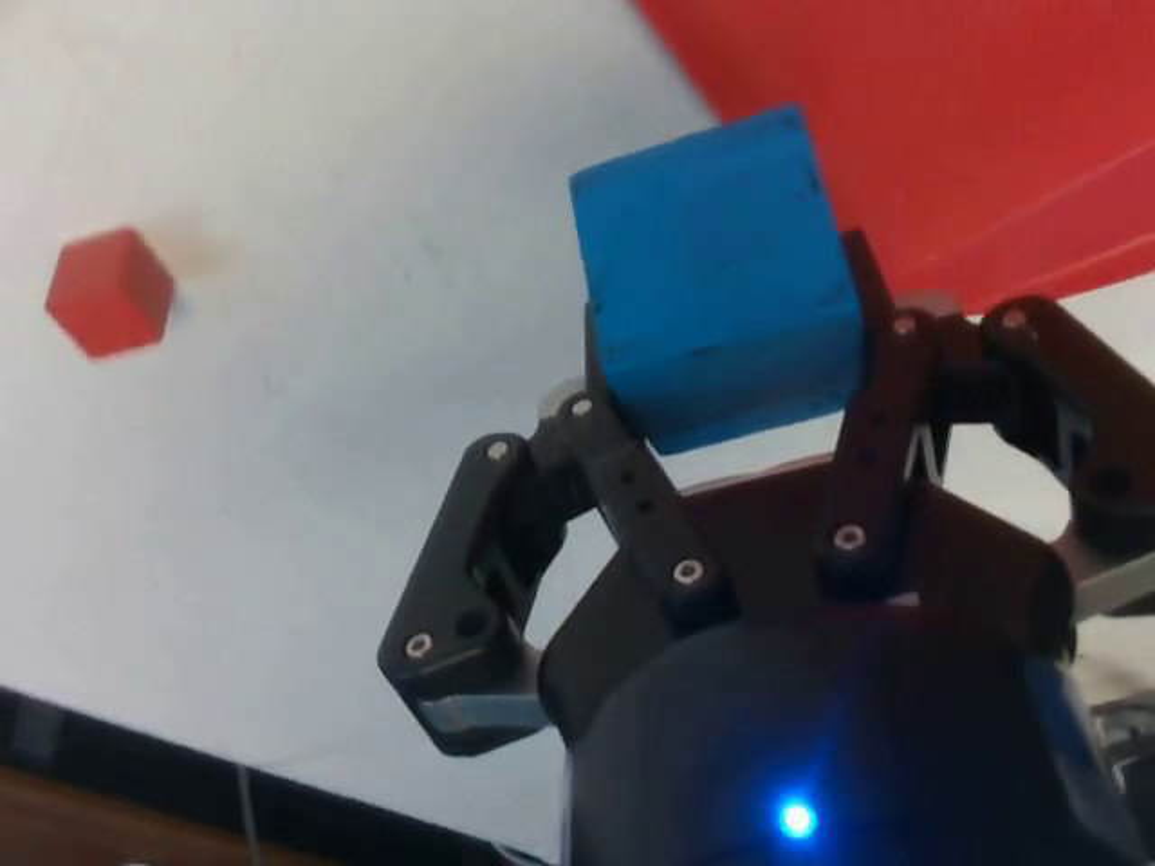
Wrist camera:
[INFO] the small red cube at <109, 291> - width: 4.3 centimetres
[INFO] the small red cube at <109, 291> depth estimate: 36.5 centimetres
